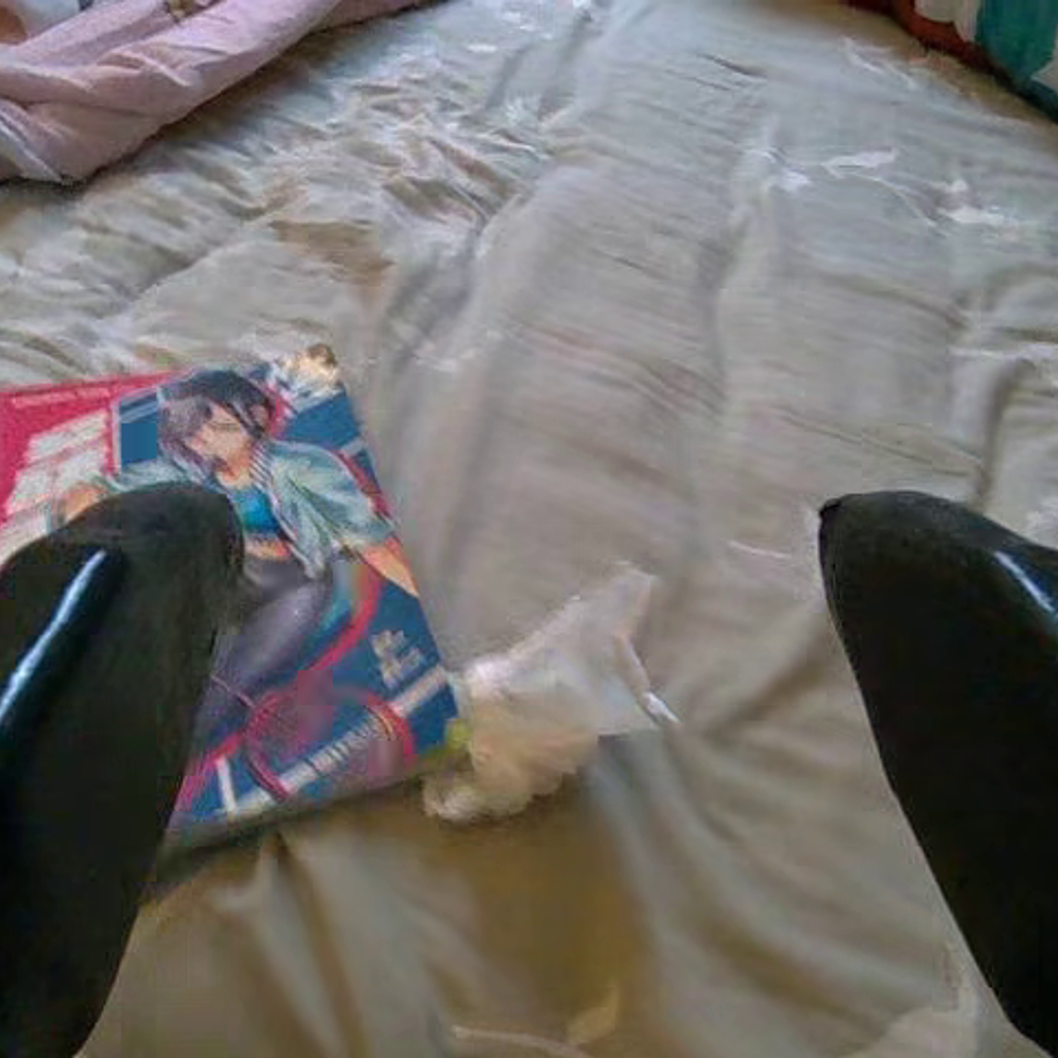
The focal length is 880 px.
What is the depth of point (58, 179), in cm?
48.0
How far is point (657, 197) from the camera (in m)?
0.58
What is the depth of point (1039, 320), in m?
0.55
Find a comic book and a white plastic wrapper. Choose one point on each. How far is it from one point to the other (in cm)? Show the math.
Comic book: pixel (329, 699), depth ≈ 28.9 cm
White plastic wrapper: pixel (565, 688), depth ≈ 29.3 cm
Offset in the image plane ≈ 7.7 cm
Depth offset = 29.3 - 28.9 = 0.4 cm
Straight-line distance = √(offset in the image plane² + depth offset²) = √(7.7² + 0.4²) = 7.7 cm
